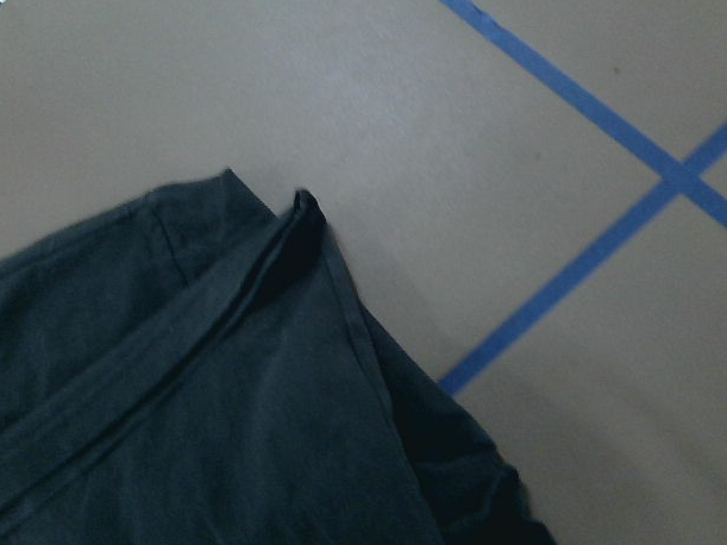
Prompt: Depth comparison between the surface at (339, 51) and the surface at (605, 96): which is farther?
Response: The surface at (339, 51).

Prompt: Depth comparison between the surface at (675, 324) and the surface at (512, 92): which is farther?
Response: The surface at (512, 92).

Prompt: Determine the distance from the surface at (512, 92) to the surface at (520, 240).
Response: ~7.7 centimeters.

